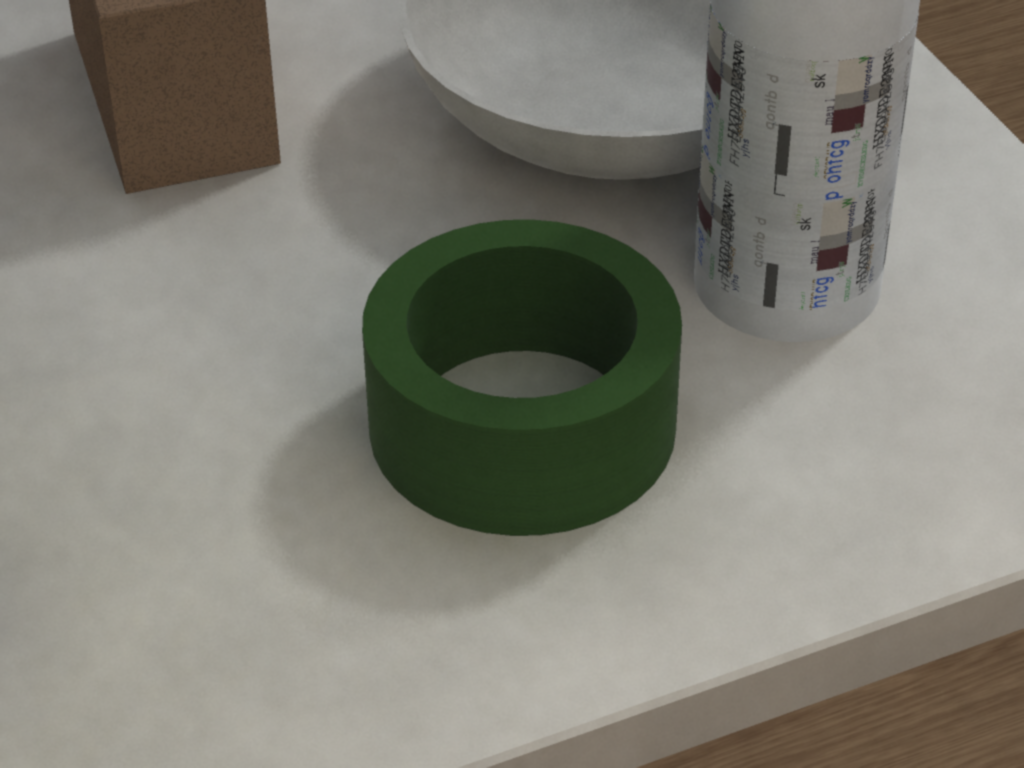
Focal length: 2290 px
- larger camera distance the bowl at x=570, y=79 or the spot at pixel x=299, y=542: bowl at x=570, y=79
- the spot at pixel x=670, y=74 distance from viewpoint (m): 0.929
- the spot at pixel x=521, y=56 depth from viewpoint (m): 0.935
- the spot at pixel x=138, y=429 distance to camera (m): 0.784
- depth at the spot at pixel x=1007, y=688 (m): 1.739
